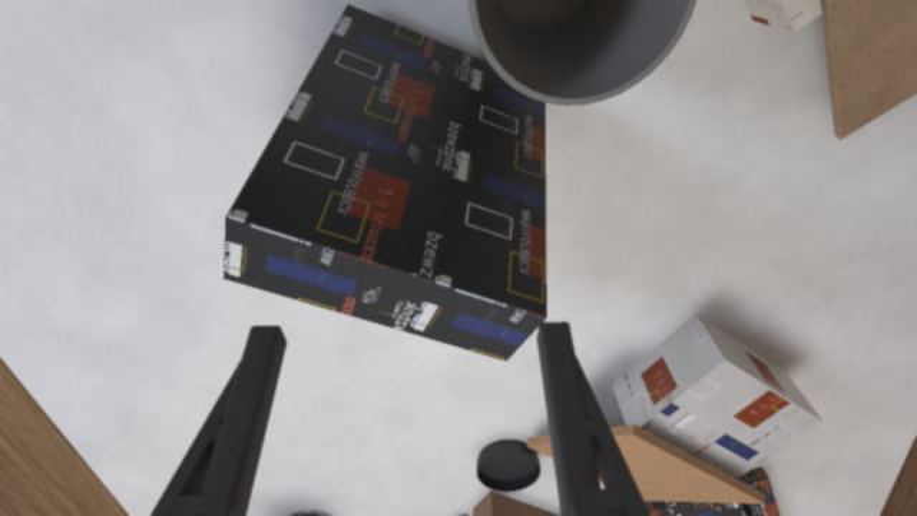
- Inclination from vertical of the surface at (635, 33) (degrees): 7
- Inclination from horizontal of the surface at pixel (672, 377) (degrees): 90
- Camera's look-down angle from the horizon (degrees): 58
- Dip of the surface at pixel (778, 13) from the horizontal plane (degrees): 89
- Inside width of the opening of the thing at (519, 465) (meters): 0.061
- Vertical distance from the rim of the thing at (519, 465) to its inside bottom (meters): 0.011
